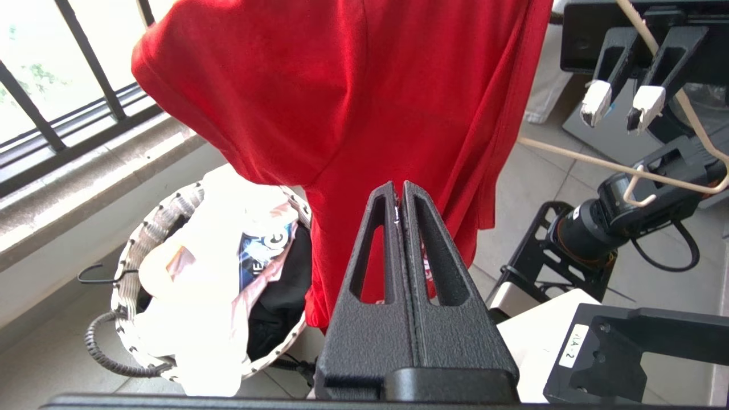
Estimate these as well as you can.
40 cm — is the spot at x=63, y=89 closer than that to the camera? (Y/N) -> N.
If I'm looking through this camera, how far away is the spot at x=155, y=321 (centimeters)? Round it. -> 62
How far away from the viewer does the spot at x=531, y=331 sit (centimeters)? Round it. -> 36
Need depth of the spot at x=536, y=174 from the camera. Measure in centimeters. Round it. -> 140
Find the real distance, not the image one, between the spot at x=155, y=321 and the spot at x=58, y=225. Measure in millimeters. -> 318
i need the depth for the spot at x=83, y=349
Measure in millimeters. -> 854
